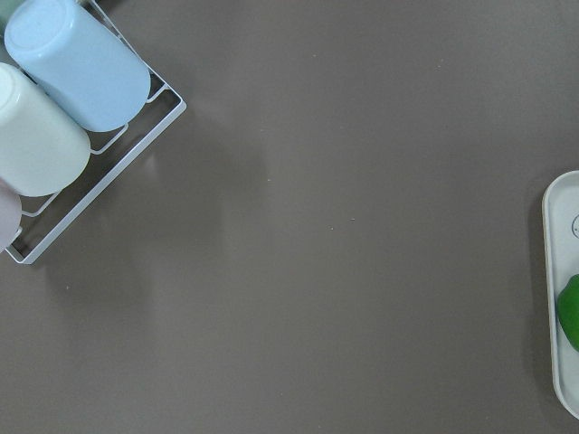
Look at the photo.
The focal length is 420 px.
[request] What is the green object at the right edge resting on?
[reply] The green object is resting on a white tray.
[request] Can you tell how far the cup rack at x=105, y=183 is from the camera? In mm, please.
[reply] From the lens, the cup rack at x=105, y=183 is about 423 mm away.
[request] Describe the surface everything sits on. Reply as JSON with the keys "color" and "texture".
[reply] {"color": "grey-brown", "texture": "smooth"}
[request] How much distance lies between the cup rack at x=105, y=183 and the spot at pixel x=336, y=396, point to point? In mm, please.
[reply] The vector from the cup rack at x=105, y=183 to the spot at pixel x=336, y=396 has a length of 303 mm.
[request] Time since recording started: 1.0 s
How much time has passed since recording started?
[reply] 1.0 s
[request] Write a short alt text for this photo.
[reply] Pastel cups in a white wire rack and a white tray holding a green object, partly in view on a plain surface.
